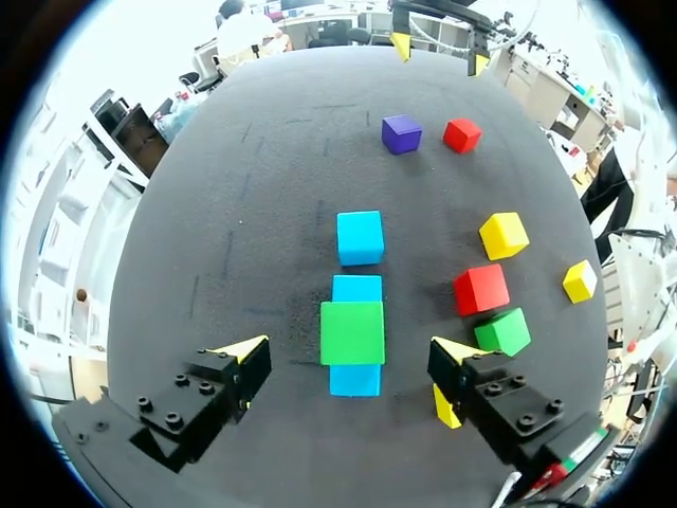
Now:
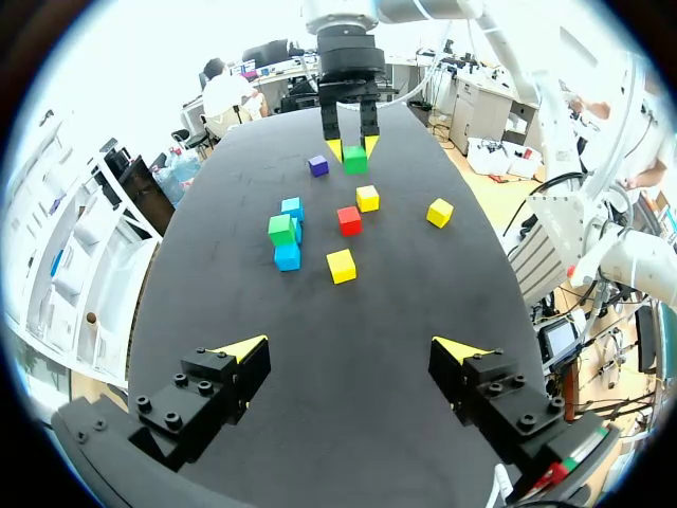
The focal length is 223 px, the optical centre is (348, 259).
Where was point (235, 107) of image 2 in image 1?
[254, 47]
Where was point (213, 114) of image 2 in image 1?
[227, 55]
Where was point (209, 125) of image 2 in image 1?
[223, 66]
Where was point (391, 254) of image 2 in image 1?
[523, 354]
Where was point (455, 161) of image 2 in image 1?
hidden
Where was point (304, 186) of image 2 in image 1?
[374, 171]
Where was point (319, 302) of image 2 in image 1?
[410, 442]
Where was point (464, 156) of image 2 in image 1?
hidden
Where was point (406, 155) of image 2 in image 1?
[522, 148]
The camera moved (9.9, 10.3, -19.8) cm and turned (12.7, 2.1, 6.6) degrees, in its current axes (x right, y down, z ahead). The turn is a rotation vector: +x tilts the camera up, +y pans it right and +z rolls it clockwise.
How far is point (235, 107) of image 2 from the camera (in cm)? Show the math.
Same point in image 1: (254, 47)
Lens distortion: too large to triangulate
Estimated depth ≈ 140.4 cm
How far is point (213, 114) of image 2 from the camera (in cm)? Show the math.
Same point in image 1: (227, 55)
Lens distortion: too large to triangulate
Estimated depth ≈ 138.0 cm
